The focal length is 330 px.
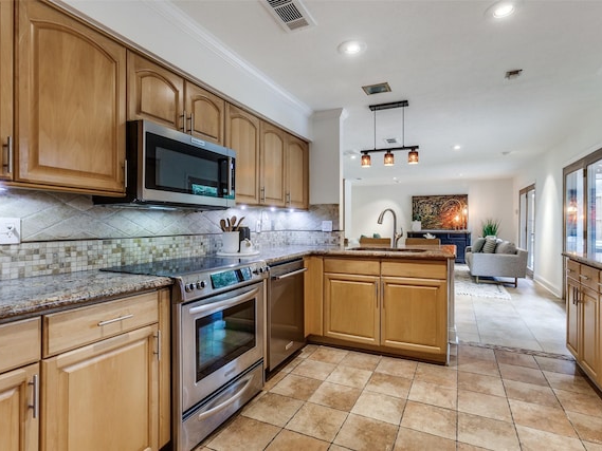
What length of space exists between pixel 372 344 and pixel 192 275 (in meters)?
1.86

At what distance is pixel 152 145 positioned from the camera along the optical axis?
1.79m

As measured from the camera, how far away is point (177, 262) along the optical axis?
215 cm

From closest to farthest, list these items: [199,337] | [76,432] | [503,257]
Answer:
[76,432], [199,337], [503,257]

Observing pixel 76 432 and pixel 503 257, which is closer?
pixel 76 432

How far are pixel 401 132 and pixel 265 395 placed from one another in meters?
3.65

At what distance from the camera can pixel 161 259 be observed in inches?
88.7

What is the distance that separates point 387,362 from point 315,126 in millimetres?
2563

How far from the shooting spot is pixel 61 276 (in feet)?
5.36

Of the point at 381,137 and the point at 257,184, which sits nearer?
the point at 257,184

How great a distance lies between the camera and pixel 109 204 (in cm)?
182

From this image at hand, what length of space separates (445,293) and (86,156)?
100 inches

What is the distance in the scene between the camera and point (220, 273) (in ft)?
5.95

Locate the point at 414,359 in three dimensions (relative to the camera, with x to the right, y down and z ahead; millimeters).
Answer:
(956, 1133, 2724)

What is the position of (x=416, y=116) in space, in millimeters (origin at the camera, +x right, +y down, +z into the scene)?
(1348, -1272, 3768)

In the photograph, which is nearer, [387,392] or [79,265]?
[79,265]

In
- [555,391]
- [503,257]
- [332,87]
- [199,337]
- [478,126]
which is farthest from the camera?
[503,257]

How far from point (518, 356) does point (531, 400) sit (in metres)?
0.81

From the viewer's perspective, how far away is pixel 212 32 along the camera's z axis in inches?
85.4

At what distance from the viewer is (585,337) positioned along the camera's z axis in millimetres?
2269

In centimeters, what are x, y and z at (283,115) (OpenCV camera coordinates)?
(-17, -107, 318)

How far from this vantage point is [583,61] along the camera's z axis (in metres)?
2.45

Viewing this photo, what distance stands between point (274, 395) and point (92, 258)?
4.65 feet
